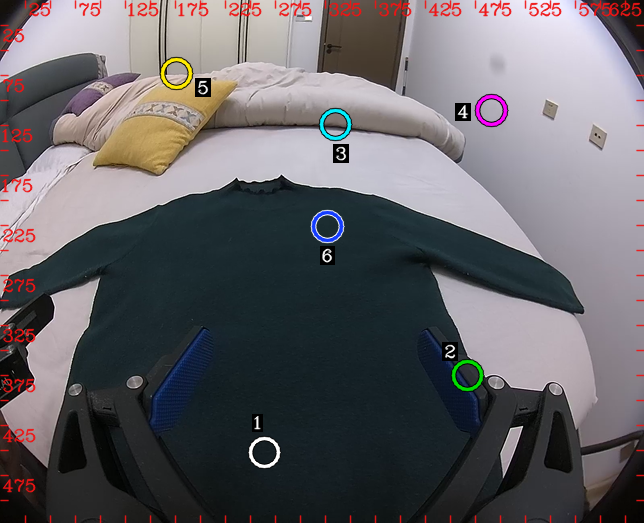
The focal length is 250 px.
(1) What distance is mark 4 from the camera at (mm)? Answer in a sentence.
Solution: From where the picture was taken, mark 4 is about 1045 mm away.
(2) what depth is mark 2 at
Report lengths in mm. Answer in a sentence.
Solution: From where the picture was taken, mark 2 is about 72 mm away.
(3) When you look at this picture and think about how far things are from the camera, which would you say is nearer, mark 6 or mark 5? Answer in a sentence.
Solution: Of mark 6 and mark 5, the shallower in depth is mark 6.
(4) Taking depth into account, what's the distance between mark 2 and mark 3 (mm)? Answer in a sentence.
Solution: Taking depth into account, mark 2 and mark 3 are 923 mm apart.
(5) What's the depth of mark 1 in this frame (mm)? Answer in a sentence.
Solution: Measured from the camera, mark 1 is 195 mm away.
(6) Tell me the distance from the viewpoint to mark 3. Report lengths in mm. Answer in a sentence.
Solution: The estimated depth of mark 3 from the camera is 811 mm.
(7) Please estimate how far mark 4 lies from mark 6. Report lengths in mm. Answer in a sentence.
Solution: Taking depth into account, mark 4 and mark 6 are 1558 mm apart.
